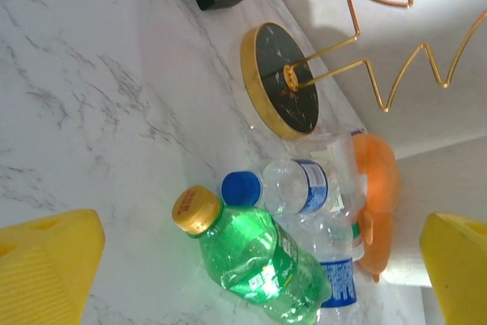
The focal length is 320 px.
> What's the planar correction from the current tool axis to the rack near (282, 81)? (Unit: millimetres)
Move the gripper 23 millimetres to the right and 68 millimetres down.
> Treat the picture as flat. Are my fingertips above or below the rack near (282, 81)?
The fingertips appear below the rack near (282, 81) in the picture.
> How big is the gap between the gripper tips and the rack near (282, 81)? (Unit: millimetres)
About 308 millimetres straight-line.
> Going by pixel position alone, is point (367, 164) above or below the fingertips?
Point (367, 164) appears above the fingertips in the photo.
